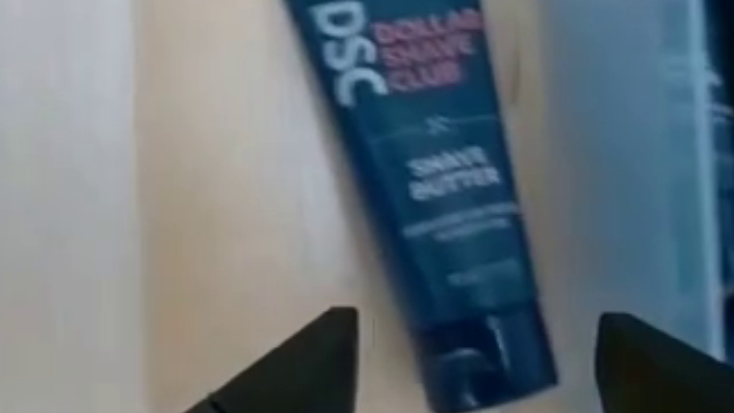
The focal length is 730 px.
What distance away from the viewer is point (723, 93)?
0.515 feet

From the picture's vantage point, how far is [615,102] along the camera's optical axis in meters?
0.141

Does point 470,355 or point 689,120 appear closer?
point 689,120

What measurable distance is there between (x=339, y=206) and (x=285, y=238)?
0.045ft

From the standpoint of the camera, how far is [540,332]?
0.149 metres

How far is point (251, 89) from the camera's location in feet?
0.528

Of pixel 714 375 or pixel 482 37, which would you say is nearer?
pixel 714 375

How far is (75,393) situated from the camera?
5.99 inches

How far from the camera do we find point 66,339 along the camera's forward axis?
152 millimetres

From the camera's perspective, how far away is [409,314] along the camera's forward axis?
150 mm

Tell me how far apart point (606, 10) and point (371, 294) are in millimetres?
78

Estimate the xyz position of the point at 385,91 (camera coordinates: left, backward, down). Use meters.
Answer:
(-0.004, -0.154, -0.024)

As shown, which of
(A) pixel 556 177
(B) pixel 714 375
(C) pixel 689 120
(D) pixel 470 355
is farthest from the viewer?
(A) pixel 556 177

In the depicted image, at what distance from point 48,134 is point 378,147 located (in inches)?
2.63

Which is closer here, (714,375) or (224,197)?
(714,375)

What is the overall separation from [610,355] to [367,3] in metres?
0.094

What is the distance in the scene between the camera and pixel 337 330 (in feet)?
0.314

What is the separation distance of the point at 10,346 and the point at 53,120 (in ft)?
0.151

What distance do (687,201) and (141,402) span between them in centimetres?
11.4

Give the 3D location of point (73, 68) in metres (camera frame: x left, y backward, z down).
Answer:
(0.060, -0.154, -0.028)

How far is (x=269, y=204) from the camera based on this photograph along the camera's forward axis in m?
0.161

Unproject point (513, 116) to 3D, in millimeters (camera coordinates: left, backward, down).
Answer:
(-35, -173, -21)

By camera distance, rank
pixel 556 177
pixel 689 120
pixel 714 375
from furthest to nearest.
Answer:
pixel 556 177 → pixel 689 120 → pixel 714 375
